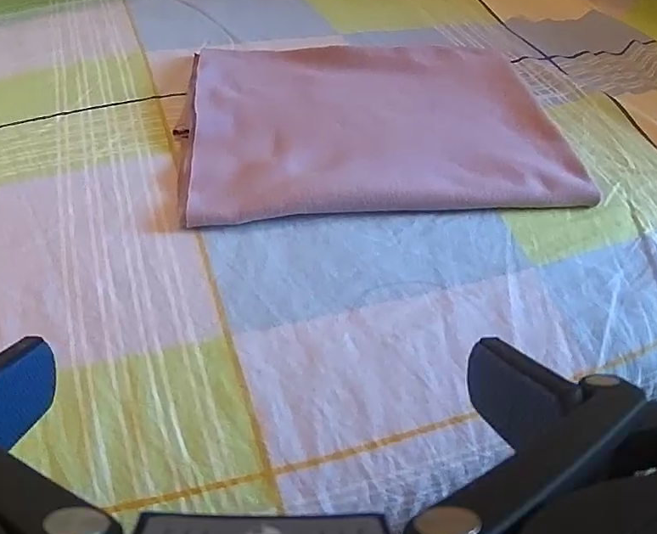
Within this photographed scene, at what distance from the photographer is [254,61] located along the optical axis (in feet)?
1.46

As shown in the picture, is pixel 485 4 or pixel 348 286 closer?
pixel 348 286

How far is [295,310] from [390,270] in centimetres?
5.7

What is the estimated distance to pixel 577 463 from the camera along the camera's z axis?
77 mm

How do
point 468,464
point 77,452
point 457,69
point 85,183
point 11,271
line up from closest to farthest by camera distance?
point 77,452 < point 468,464 < point 11,271 < point 85,183 < point 457,69

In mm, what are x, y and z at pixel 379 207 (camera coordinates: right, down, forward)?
(28, -33, 355)

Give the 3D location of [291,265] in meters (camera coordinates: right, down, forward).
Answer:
(-0.019, -0.001, 0.327)

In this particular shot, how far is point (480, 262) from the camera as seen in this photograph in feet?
1.12

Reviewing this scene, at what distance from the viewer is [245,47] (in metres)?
0.49

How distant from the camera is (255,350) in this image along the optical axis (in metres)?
0.29

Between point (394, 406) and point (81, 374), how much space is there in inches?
5.63

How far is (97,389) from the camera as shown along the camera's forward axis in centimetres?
26.8

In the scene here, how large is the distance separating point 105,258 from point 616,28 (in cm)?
54.4

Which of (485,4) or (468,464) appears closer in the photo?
(468,464)

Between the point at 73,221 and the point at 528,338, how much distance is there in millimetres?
253

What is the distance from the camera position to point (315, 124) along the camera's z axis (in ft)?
1.30

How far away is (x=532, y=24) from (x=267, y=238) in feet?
1.32

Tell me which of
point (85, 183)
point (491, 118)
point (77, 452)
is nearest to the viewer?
point (77, 452)

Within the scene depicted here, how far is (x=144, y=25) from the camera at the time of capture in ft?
1.68

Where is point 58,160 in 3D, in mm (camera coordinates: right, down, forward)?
(-170, -65, 370)

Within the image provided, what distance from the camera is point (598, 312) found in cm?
33.1

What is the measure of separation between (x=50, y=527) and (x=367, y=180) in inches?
12.34

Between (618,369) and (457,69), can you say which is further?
(457,69)
